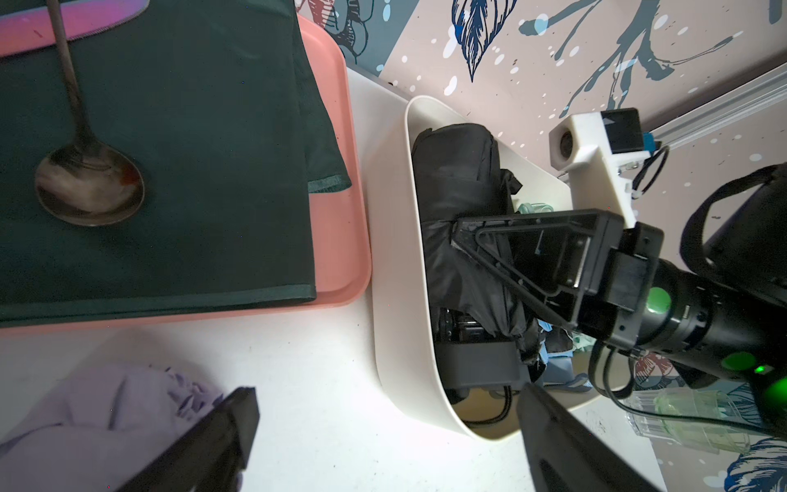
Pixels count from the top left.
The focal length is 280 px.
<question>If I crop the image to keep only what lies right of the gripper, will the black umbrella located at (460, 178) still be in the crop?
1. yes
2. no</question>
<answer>1</answer>
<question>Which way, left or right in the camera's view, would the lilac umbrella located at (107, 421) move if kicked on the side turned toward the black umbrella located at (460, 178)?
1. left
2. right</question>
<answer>1</answer>
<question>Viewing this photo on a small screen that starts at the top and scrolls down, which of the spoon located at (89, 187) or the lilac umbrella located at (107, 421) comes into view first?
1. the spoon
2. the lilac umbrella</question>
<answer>1</answer>
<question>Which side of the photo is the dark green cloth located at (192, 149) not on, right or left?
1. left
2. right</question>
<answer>2</answer>
